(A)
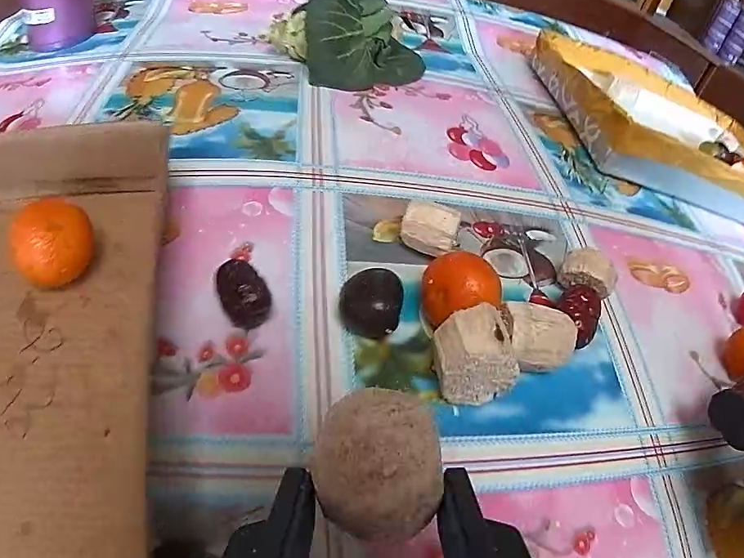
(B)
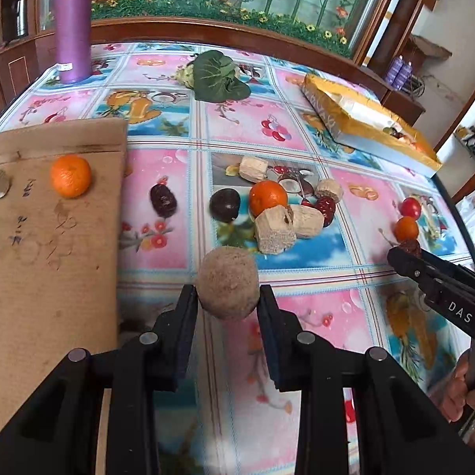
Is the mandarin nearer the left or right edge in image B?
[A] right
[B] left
[B] left
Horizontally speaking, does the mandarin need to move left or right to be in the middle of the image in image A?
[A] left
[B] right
[B] right
